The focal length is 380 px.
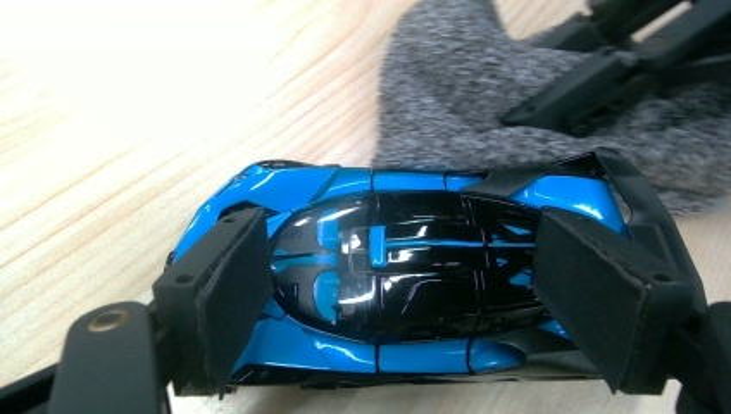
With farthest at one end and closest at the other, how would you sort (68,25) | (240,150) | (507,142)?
(68,25) → (240,150) → (507,142)

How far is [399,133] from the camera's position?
142 mm

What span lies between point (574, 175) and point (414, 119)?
0.059 m

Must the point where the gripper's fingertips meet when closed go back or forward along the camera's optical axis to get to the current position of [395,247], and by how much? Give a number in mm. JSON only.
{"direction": "back", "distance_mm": 22}

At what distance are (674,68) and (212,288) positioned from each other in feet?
0.449

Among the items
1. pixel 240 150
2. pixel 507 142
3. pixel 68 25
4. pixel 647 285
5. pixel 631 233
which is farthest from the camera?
pixel 68 25

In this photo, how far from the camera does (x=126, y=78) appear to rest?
0.164m

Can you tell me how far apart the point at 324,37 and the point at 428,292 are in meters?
0.147

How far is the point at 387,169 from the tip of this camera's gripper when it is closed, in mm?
22

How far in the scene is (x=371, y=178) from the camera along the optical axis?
120 mm

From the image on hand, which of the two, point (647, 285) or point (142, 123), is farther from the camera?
point (142, 123)

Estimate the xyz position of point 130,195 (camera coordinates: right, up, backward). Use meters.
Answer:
(-0.087, 0.004, -0.137)

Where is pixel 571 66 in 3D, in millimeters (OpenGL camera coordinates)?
(68, 47, -124)

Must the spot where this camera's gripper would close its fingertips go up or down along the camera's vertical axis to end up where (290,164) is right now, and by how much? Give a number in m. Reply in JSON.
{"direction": "up", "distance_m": 0.021}

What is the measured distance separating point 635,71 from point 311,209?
0.353ft

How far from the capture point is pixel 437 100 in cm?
14.1

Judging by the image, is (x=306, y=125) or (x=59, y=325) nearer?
(x=59, y=325)

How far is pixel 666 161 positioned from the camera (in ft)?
0.429

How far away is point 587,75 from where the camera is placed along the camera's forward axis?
11.7 cm

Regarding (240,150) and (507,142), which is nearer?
(507,142)

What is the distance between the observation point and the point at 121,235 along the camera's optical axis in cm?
13.0

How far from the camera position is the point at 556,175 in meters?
0.108

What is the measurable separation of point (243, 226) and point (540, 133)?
0.327 ft

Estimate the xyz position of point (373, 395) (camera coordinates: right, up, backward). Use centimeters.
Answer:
(0.2, -5.7, -11.3)

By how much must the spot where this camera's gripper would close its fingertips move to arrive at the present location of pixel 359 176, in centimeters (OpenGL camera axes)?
(-1.2, 1.7, -0.7)

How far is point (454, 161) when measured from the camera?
0.430ft

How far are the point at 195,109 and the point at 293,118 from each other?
42 millimetres
